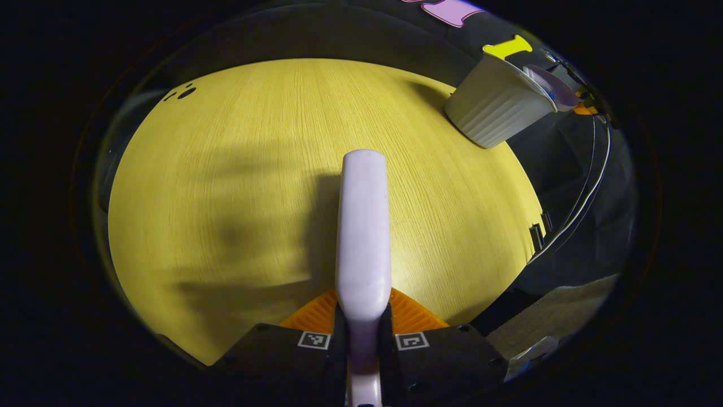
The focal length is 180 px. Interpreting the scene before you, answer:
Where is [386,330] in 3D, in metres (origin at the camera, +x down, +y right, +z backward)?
(0.082, 0.014, -0.082)

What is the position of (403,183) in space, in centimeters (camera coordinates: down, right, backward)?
(-3.2, 5.2, -22.1)

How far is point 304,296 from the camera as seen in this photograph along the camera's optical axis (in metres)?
0.144

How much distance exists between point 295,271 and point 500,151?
1.834 feet

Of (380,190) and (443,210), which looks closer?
(380,190)

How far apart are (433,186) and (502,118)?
244mm

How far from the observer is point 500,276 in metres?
0.219

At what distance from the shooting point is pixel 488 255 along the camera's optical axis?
0.225 meters

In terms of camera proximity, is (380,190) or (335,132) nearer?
(380,190)

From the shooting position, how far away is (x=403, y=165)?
0.763ft

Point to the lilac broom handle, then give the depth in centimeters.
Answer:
(364, 225), 11.6 centimeters

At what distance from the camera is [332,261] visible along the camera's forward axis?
0.537 feet

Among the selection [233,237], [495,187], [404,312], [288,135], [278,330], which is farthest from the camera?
[495,187]

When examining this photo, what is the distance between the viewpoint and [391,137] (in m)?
0.247

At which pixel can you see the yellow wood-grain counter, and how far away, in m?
(226, 181), 0.156 m

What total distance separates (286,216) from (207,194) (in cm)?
10.1

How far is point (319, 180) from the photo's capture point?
19.1 centimetres

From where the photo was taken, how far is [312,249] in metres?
0.163

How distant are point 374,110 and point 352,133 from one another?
8.5 cm
